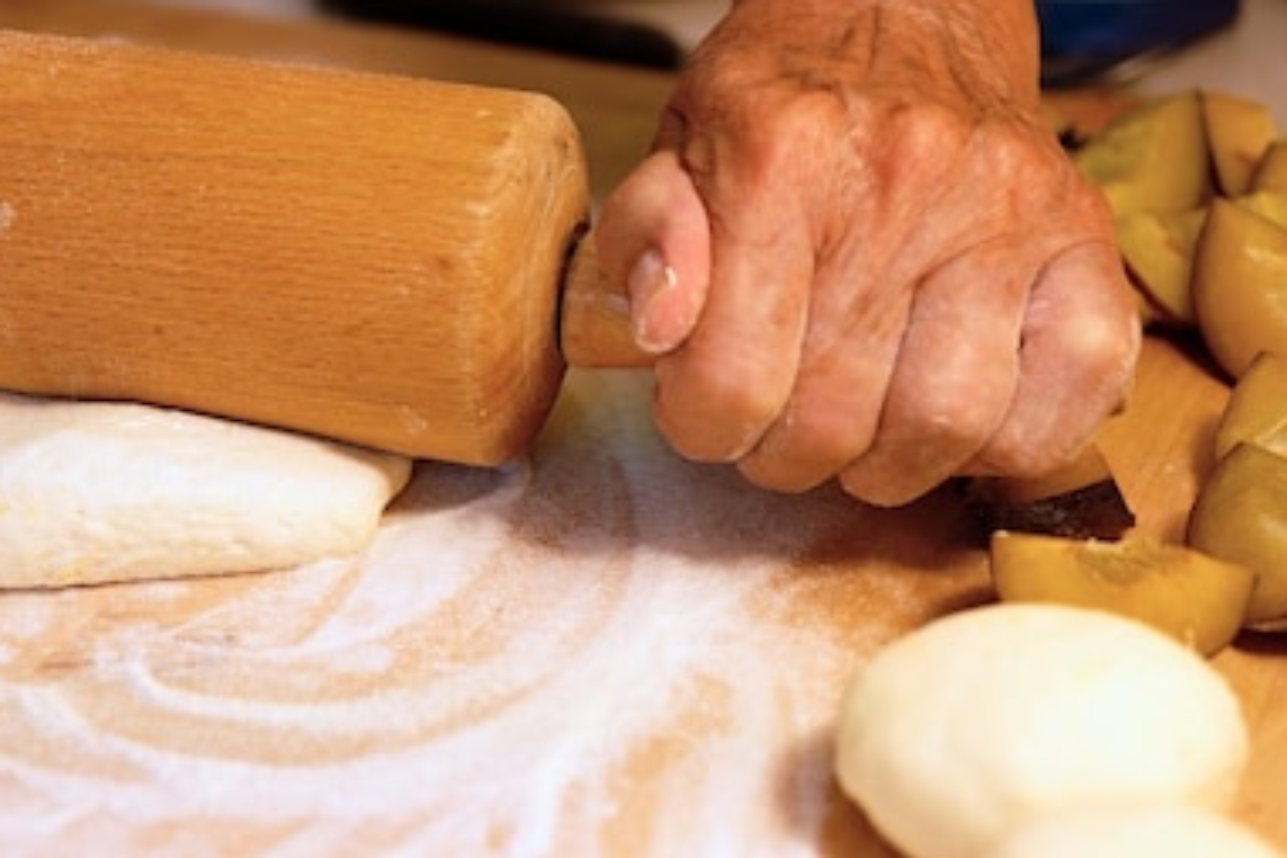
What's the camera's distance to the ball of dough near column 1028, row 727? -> around 22.9 in
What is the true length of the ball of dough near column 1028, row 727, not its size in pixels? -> around 2.6 in
